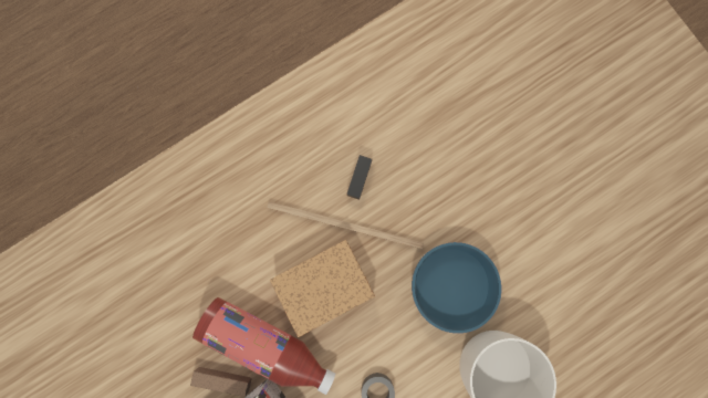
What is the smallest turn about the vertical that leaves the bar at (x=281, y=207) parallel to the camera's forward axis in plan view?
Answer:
Approx. 74°.
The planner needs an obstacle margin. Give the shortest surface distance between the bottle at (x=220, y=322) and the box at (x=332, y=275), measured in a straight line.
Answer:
Approx. 0.3 inches.
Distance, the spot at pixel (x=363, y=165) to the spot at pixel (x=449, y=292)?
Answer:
Approx. 8.9 inches.
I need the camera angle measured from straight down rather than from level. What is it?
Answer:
Approx. 6°.
